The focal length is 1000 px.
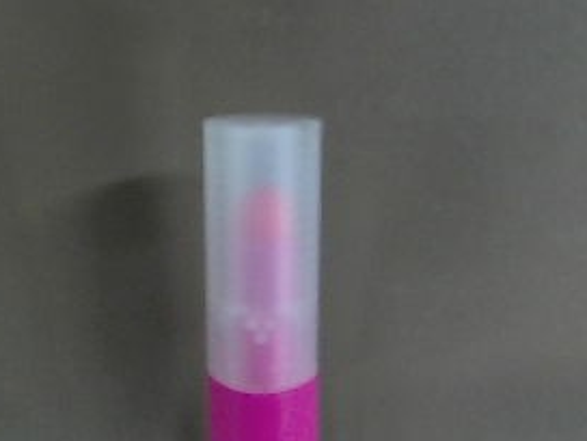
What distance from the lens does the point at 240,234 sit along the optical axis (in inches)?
5.43

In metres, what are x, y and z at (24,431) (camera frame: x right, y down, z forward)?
(-0.044, 0.035, 0.162)

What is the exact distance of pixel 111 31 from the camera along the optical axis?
0.155 metres

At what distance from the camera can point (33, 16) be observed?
0.502 feet

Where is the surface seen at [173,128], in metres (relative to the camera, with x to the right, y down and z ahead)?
(-0.019, -0.015, 0.157)

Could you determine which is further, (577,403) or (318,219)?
(577,403)

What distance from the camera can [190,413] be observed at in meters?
0.164

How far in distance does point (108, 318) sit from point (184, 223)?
0.065ft

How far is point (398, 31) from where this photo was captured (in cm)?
15.9

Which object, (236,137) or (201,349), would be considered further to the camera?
(201,349)

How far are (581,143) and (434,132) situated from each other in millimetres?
23

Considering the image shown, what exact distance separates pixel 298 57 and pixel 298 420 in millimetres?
56

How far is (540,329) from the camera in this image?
0.167 m

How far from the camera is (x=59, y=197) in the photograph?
0.515 ft

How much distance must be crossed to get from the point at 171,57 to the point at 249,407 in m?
0.056

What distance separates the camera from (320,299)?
16.3cm

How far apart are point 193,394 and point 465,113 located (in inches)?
2.46

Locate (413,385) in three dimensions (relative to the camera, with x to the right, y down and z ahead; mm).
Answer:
(19, 27, 167)

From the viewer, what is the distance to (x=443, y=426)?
16.8 cm

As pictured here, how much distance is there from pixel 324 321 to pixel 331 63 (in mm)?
41
